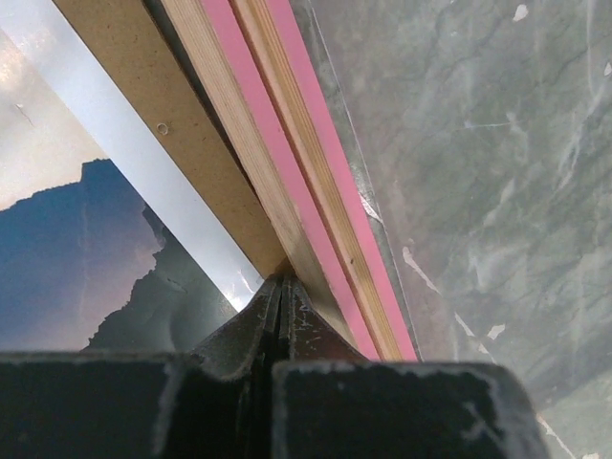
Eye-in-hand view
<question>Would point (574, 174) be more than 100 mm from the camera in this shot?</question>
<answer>Yes.</answer>
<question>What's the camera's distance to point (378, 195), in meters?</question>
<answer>Roughly 0.141 m.</answer>
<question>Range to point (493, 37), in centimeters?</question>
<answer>Roughly 12.0 cm.</answer>
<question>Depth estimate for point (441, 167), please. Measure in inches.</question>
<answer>Roughly 5.4 in.</answer>
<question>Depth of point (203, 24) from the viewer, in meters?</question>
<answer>Roughly 0.101 m.</answer>
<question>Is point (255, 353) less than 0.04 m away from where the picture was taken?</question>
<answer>No.</answer>
